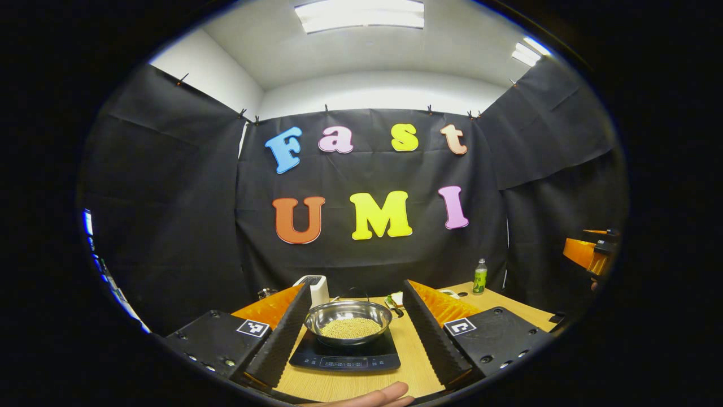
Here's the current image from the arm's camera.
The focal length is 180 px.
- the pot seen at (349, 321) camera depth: 504 mm.
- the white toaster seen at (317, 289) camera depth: 610 mm.
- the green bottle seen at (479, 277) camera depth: 628 mm.
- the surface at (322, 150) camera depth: 1079 mm.
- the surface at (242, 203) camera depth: 943 mm.
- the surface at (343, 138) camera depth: 1100 mm.
